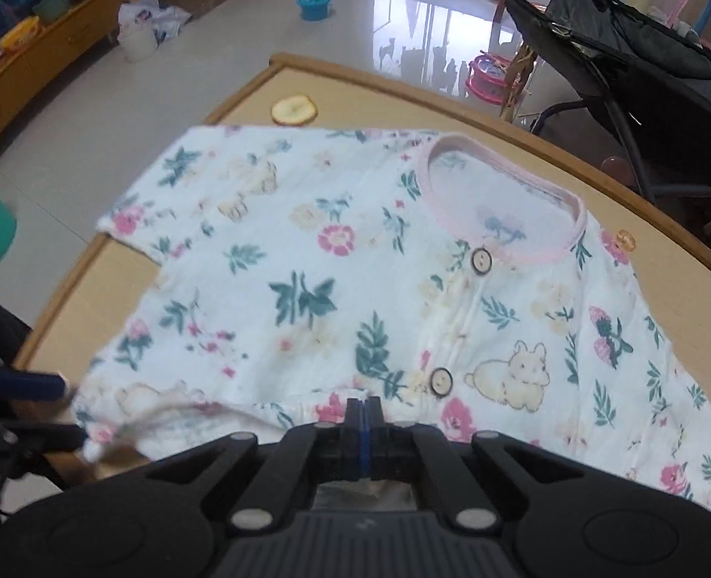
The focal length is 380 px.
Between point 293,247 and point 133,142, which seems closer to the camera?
point 293,247

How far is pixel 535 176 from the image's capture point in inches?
9.79

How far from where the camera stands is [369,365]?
0.197 meters

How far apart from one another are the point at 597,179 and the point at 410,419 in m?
0.244

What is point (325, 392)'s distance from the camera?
19.0 centimetres

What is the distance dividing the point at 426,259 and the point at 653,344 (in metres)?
0.164

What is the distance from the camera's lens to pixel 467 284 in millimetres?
215

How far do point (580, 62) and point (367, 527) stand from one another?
61.2 centimetres

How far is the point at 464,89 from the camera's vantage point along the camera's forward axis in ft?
3.417

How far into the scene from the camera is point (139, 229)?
0.778 feet

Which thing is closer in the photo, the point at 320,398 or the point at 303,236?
the point at 320,398

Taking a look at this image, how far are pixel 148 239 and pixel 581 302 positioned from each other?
28.7 centimetres

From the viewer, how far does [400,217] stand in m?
0.236

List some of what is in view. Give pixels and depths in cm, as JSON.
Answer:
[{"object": "buttons", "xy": [442, 382], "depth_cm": 19.0}]

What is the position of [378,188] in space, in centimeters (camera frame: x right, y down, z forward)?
(1.5, -6.6, 24.5)

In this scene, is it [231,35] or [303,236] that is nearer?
[303,236]

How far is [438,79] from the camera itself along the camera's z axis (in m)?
1.066

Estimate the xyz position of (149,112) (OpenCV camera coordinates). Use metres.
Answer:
(-0.679, -0.597, 1.039)
